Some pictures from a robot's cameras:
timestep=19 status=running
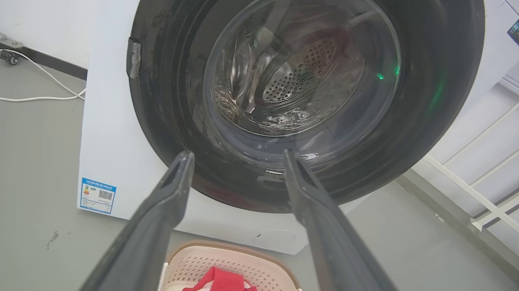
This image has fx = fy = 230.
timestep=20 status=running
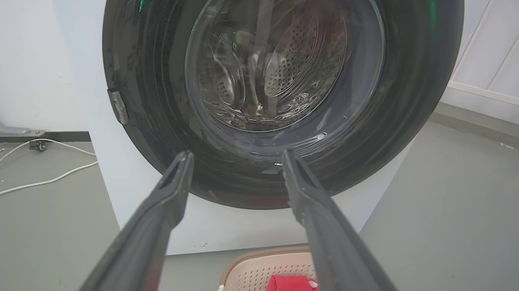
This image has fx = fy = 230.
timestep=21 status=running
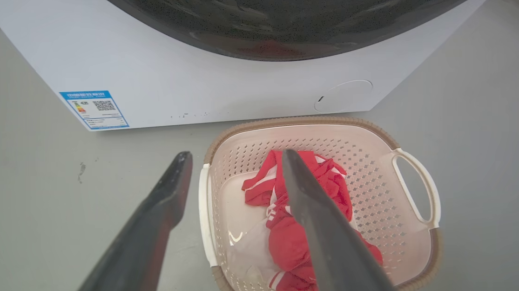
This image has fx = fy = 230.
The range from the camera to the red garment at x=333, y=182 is 0.434 m.
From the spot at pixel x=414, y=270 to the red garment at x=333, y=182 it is 0.174 m.
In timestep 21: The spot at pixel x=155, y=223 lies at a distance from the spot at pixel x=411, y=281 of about 0.332 m.
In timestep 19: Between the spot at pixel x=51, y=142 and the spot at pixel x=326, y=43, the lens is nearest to the spot at pixel x=326, y=43.
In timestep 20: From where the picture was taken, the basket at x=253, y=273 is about 0.485 m away.
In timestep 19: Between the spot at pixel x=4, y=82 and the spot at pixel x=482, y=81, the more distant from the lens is the spot at pixel x=4, y=82.
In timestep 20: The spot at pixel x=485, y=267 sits 0.672 m from the camera.
